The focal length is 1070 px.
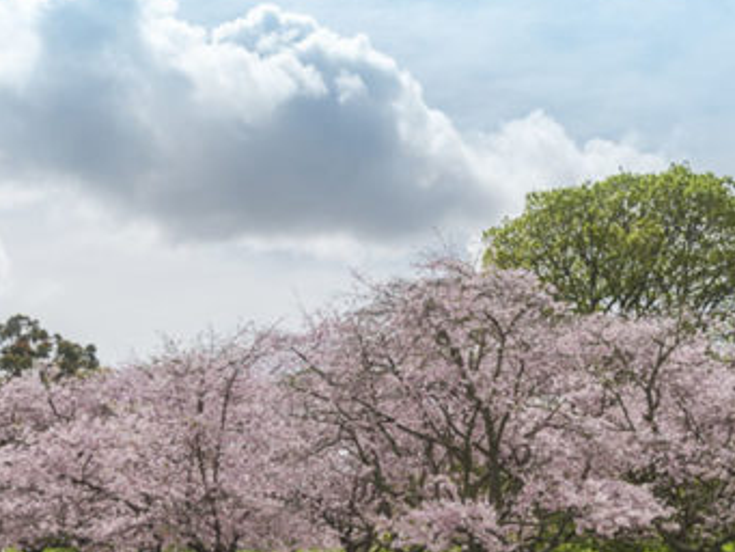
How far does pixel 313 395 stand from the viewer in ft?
85.2

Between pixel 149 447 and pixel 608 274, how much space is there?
19.5 metres

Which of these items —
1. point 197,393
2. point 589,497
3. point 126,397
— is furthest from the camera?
point 126,397

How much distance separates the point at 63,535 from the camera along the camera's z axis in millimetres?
32165

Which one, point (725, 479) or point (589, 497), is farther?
point (725, 479)

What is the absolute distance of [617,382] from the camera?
27755mm

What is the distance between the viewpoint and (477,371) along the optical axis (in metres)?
23.9

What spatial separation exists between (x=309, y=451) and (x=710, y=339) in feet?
46.5

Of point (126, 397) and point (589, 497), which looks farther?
point (126, 397)

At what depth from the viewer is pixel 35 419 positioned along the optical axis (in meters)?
36.3

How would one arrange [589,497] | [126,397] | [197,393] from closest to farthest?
[589,497], [197,393], [126,397]

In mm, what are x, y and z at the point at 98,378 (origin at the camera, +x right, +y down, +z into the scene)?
(-9233, 3479, 36907)

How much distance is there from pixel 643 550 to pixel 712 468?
12554mm

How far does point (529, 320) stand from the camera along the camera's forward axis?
24.2 m

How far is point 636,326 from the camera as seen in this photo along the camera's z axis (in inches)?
1085

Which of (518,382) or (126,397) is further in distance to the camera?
(126,397)

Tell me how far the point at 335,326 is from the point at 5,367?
4336 centimetres

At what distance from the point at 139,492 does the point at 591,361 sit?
11.8 meters

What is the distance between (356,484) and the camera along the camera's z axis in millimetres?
27591

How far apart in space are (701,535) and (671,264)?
47.2 feet

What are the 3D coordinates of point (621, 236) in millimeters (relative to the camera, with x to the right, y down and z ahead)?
(9247, -1468, 38859)

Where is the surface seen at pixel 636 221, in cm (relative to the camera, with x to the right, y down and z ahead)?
(1000, -206, 3963)

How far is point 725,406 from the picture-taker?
27070 mm
